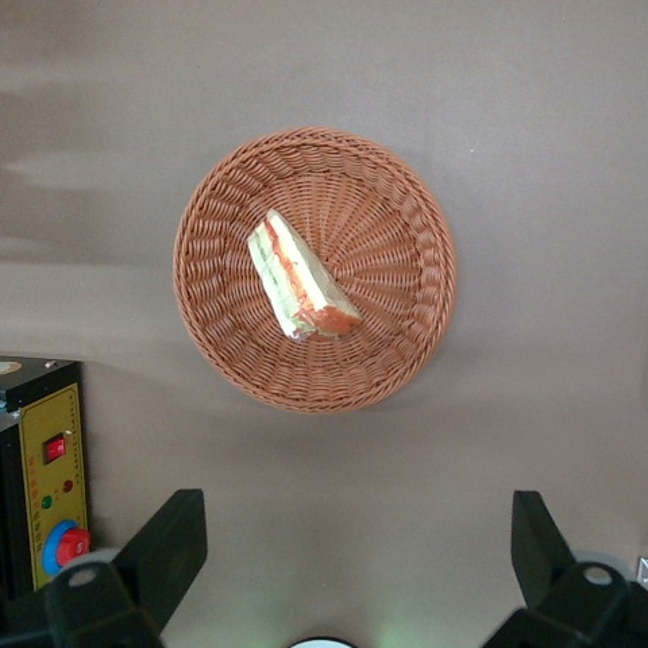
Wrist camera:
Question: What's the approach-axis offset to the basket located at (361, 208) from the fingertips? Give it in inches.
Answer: 16.7 in

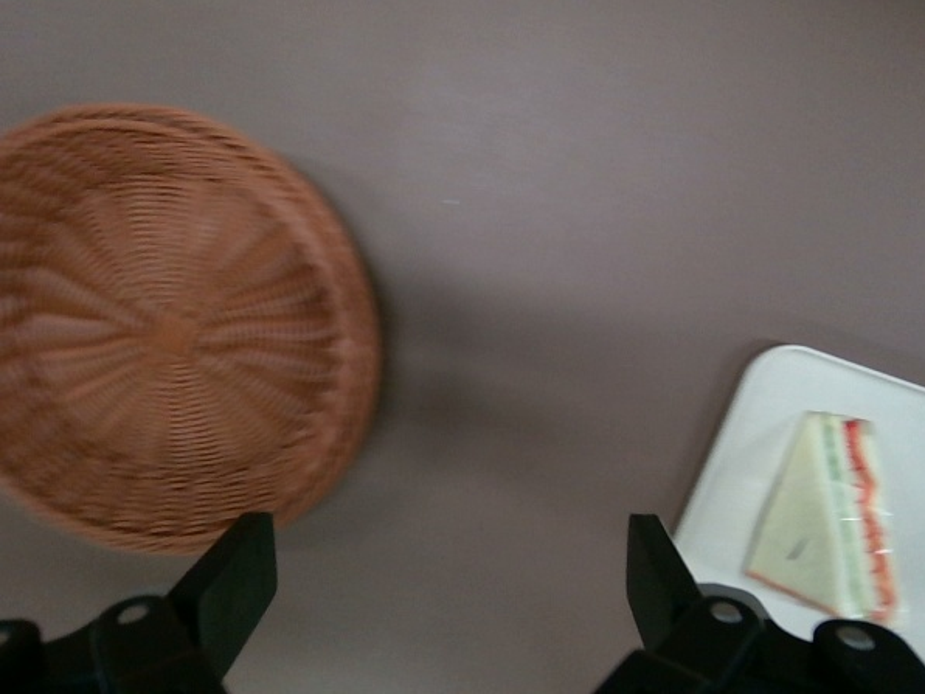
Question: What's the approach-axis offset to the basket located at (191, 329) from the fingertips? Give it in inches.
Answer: 10.3 in

